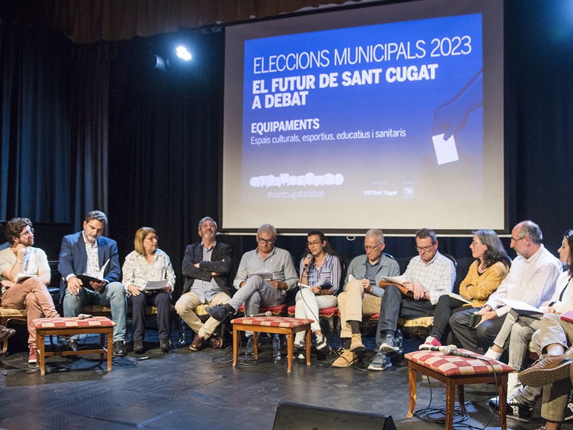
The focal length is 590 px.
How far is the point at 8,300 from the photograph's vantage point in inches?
189

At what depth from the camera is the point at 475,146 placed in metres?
5.14

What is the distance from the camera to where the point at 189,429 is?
3024mm

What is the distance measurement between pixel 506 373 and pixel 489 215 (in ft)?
7.87

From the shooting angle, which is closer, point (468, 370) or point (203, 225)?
point (468, 370)

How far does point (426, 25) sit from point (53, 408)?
4301 millimetres

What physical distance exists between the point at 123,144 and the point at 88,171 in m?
0.54

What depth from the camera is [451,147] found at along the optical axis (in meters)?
5.22

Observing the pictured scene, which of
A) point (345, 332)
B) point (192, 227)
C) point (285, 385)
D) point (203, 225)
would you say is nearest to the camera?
point (285, 385)

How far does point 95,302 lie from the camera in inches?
208

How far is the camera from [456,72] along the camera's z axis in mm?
5239

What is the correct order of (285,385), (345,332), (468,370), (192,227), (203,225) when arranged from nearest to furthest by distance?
(468,370) < (285,385) < (345,332) < (203,225) < (192,227)

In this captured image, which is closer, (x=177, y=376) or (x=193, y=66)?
(x=177, y=376)

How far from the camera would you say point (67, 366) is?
15.1ft

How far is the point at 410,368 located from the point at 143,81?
5244mm

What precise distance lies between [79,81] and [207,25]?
6.44 ft

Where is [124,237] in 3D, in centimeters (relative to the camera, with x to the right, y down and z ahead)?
(-197, 28, 733)

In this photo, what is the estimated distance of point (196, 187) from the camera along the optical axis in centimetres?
683

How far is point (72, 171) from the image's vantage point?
729 cm

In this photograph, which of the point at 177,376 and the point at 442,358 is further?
the point at 177,376

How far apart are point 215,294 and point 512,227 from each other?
8.93 ft

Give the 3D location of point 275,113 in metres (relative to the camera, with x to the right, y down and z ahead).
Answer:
(-0.10, -1.01, 5.99)

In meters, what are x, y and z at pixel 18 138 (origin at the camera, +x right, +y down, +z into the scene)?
(-2.90, -0.83, 6.61)
